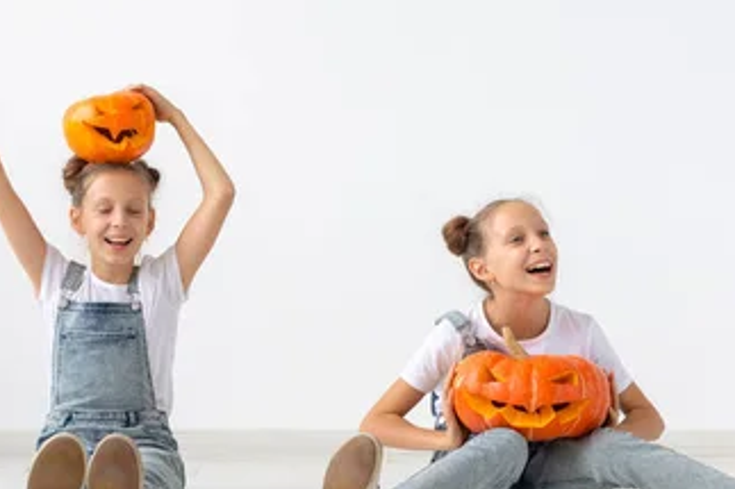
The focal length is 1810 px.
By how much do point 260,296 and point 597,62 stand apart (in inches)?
41.3

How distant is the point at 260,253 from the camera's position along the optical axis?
4.62 meters

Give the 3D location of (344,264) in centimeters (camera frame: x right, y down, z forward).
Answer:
(-6, 5, 462)

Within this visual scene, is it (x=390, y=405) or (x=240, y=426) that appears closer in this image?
(x=390, y=405)

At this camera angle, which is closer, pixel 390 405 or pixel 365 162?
pixel 390 405

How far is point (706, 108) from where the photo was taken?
4642mm

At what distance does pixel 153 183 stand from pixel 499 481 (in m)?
0.87

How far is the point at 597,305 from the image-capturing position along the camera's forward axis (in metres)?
4.63

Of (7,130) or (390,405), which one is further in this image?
(7,130)

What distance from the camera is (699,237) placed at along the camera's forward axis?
183 inches

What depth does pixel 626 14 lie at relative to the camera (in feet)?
15.2

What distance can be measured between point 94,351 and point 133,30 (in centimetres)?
153

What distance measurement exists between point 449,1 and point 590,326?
150 centimetres

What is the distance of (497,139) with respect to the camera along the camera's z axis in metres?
4.61

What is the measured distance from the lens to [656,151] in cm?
463

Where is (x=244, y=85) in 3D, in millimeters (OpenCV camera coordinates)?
(-313, -406, 4605)

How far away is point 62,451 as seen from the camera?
8.55 ft

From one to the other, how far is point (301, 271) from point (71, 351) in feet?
4.65

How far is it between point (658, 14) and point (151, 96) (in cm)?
173

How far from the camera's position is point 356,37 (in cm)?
462

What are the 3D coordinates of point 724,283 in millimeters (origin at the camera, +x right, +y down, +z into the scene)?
(921, 100, 4655)
